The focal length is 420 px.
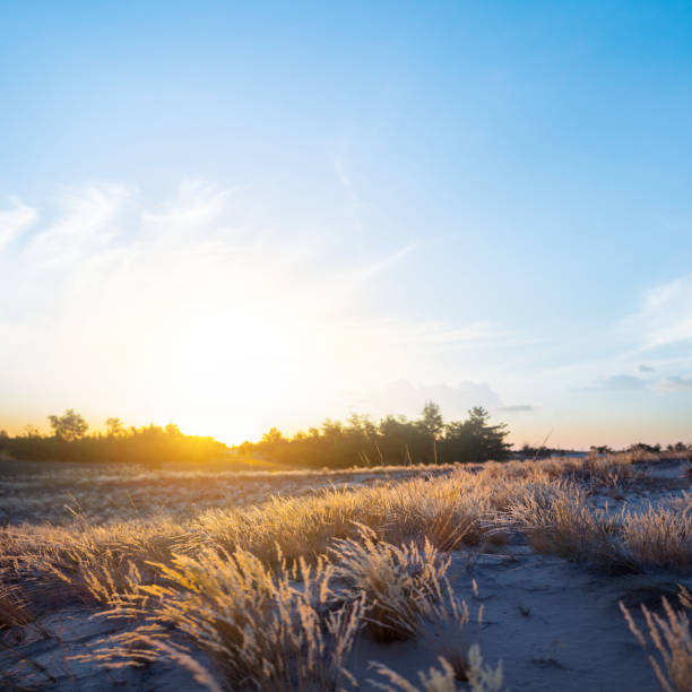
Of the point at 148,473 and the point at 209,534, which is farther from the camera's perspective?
the point at 148,473

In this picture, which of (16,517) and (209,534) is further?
(16,517)

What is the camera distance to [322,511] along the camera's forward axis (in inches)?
190

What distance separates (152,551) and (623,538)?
488 cm

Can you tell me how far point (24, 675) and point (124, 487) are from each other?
1951 centimetres

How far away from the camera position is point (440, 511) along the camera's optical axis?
4387 millimetres

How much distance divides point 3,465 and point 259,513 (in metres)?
37.0

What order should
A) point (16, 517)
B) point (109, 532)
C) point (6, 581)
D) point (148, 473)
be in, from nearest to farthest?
point (6, 581)
point (109, 532)
point (16, 517)
point (148, 473)

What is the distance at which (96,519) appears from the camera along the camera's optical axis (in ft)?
45.5

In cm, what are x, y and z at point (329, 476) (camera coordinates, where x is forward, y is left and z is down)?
(2106, 82, 651)

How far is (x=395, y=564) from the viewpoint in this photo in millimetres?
3305

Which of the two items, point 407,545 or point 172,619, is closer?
point 172,619

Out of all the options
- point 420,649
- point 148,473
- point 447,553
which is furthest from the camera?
point 148,473

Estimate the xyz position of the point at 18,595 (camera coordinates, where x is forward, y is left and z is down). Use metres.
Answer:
(4.14, 3.21, 2.44)

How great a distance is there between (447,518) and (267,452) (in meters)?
52.3

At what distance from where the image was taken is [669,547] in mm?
3113

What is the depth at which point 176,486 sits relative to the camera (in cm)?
1927

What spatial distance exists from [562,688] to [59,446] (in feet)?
185

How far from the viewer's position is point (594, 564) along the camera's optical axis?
10.6ft

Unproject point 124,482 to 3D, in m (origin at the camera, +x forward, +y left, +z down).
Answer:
(20.39, 10.67, 6.58)

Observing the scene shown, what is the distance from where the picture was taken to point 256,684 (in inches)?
79.5

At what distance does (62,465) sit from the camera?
120 ft

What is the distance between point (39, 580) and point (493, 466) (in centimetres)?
1430
